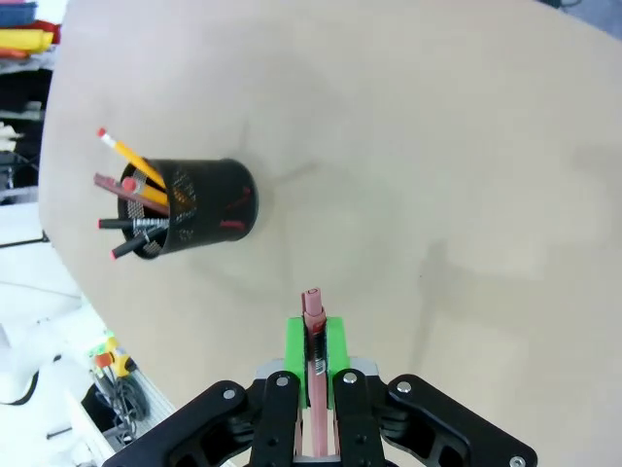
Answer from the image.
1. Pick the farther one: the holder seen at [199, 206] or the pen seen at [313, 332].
holder
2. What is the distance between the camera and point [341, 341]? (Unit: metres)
0.129
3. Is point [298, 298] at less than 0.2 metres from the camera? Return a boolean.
False
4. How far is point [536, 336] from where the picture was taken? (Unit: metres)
0.206
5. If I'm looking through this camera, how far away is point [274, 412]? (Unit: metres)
0.091
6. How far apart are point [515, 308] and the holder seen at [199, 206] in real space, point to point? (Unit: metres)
0.246
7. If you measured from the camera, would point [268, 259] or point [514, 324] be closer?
point [514, 324]
